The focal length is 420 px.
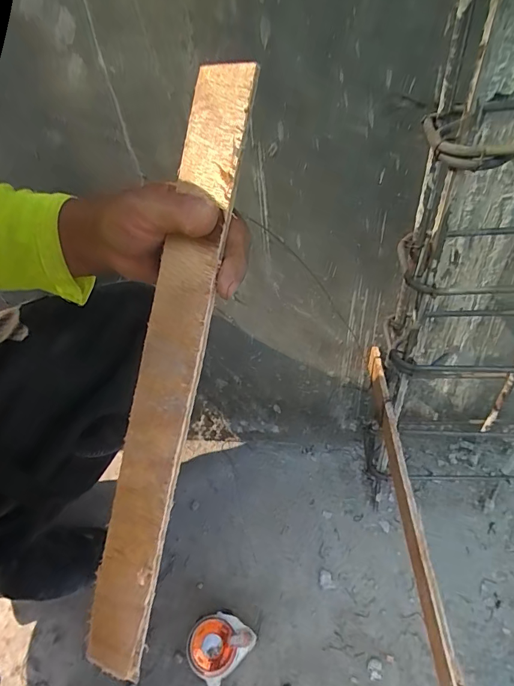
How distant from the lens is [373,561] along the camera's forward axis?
58.6cm

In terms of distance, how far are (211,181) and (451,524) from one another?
0.60 metres

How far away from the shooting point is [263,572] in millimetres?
589

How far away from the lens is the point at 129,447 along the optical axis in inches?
10.36

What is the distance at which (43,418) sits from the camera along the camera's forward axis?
421mm

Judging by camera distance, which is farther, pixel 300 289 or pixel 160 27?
pixel 300 289

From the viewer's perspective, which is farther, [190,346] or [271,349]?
[271,349]

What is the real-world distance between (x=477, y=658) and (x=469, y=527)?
0.526ft

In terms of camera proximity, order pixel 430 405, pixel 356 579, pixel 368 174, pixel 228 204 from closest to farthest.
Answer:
pixel 228 204, pixel 368 174, pixel 356 579, pixel 430 405

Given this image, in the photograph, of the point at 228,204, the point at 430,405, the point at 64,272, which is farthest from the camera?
the point at 430,405

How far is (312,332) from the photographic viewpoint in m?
0.56

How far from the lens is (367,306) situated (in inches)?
20.60

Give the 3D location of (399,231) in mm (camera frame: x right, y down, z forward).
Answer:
(147, -115, 432)

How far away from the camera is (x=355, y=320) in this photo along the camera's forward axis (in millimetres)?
540

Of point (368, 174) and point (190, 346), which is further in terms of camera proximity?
point (368, 174)

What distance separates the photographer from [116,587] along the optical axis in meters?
0.26

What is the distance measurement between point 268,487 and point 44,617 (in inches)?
14.08

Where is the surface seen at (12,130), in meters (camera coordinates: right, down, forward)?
(-0.239, -0.208, 0.408)

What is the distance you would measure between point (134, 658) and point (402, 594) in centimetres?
43.2

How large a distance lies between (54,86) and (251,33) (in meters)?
0.18

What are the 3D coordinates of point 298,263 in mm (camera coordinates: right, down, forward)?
(48, -92, 483)

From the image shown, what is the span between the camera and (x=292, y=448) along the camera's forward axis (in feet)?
2.40

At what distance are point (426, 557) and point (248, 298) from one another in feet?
1.09
